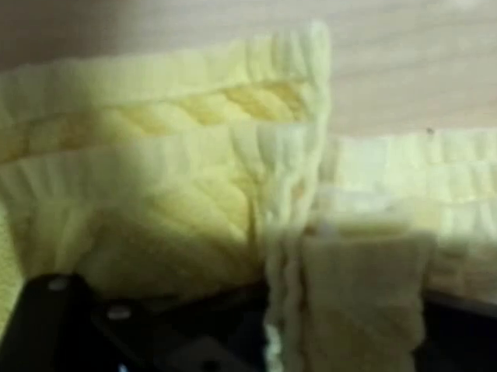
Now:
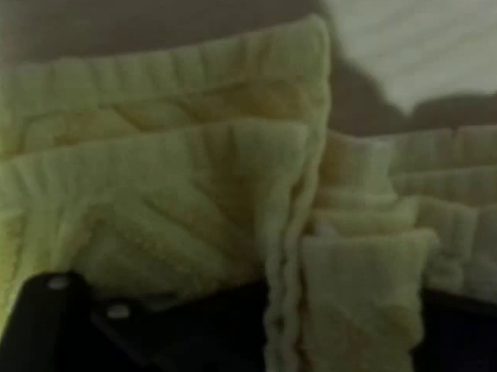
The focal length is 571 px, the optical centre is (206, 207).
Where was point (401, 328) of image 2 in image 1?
moved
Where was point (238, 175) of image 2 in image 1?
moved
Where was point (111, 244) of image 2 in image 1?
moved
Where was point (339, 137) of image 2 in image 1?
moved
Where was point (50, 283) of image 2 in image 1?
on the gripper
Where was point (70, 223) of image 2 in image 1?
moved
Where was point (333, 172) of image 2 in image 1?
moved
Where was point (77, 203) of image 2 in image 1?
moved
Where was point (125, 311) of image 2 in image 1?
on the gripper
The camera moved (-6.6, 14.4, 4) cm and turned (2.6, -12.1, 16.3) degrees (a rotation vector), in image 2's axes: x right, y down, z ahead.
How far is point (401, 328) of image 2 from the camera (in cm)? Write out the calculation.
In image 1: it moved, so can't triangulate
Estimated depth ≈ 12.1 cm
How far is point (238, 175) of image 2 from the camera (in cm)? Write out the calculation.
In image 1: it moved, so can't triangulate
Estimated depth ≈ 13.3 cm
